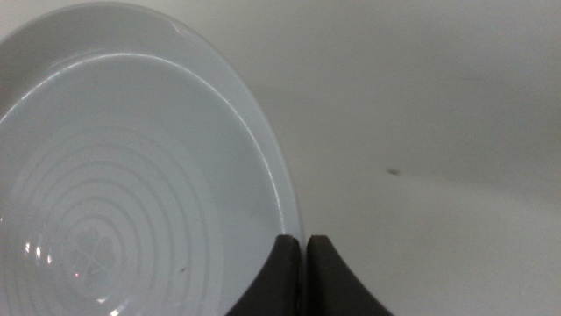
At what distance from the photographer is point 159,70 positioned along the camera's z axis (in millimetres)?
155

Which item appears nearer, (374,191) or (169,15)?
(374,191)

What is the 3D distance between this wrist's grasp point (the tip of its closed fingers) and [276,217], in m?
0.023

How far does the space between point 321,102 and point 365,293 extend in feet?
0.455

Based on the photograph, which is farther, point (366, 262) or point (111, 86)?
point (366, 262)

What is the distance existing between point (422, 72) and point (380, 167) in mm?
52

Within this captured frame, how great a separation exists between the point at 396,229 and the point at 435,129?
52 millimetres

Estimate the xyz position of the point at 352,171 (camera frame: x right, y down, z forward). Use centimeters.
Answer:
(3.6, 0.7, 19.7)

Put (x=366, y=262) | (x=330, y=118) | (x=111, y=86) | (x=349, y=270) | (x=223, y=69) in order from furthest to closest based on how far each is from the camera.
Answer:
(x=223, y=69)
(x=330, y=118)
(x=366, y=262)
(x=111, y=86)
(x=349, y=270)

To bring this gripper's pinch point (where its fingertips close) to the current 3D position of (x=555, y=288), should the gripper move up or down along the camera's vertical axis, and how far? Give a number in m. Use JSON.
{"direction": "down", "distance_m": 0.023}

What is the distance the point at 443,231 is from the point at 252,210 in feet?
0.310

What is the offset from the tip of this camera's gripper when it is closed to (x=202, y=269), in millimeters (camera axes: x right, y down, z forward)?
(-34, 8, 23)

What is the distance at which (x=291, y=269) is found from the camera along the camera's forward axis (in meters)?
0.093

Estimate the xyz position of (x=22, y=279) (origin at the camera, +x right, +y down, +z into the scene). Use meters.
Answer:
(-0.101, 0.047, 0.155)

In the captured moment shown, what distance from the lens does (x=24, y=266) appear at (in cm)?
15.6

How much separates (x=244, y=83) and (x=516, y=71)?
13.6 cm

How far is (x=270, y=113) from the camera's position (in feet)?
0.705

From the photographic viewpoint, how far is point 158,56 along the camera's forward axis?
0.511 feet

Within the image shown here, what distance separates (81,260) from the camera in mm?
151

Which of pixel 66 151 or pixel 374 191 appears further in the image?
pixel 374 191

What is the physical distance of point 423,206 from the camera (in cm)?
18.5

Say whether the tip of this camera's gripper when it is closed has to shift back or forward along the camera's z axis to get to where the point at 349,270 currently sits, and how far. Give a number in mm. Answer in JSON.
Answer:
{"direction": "back", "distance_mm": 25}

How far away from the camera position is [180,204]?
0.146 meters

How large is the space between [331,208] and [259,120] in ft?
0.202

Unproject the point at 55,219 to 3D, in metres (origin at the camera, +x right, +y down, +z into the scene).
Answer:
(-0.088, 0.024, 0.156)

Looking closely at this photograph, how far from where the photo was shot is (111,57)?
0.161 metres

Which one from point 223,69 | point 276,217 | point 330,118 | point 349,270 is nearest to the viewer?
point 349,270
